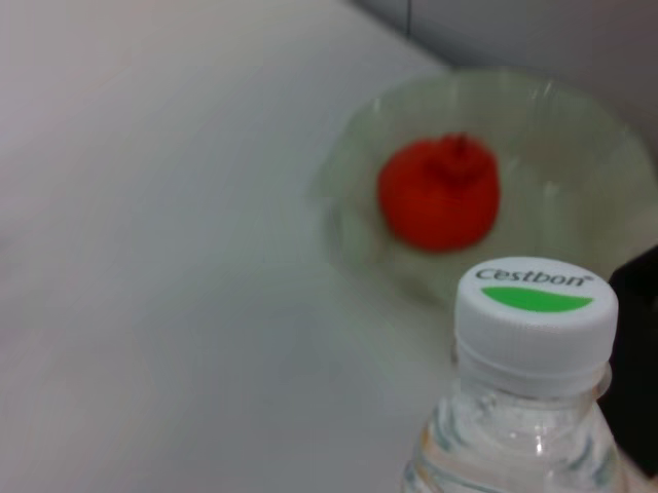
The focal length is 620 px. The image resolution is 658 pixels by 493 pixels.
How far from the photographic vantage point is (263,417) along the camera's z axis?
0.376 metres

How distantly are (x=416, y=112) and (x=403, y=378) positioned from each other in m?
0.206

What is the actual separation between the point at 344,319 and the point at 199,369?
9.9 cm

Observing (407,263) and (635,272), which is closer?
(635,272)

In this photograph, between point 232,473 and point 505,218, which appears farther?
point 505,218

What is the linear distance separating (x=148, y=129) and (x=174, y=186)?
0.077 metres

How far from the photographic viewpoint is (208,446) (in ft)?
1.203

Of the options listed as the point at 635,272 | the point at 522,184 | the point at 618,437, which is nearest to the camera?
the point at 635,272

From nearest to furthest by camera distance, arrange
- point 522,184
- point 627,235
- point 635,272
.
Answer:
point 635,272, point 627,235, point 522,184

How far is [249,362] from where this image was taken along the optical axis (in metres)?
0.400

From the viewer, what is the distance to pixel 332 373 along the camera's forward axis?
0.392 m

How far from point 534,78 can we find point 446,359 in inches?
8.81

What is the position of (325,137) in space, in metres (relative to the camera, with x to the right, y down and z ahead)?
(-0.009, -0.095, 0.530)

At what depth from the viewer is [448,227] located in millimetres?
419

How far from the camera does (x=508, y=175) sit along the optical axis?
1.583ft

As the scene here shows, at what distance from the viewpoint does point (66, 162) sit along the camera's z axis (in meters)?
0.524

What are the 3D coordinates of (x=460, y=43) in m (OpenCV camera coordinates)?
(0.114, -0.188, 0.574)

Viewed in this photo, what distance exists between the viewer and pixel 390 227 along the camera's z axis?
17.45 inches

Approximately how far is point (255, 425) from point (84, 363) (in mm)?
123

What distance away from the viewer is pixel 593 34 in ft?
1.512

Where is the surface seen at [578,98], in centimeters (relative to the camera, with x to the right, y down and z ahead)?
(17.5, -10.9, 45.5)

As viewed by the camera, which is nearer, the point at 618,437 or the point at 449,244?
the point at 618,437

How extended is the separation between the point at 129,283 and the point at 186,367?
3.31 inches
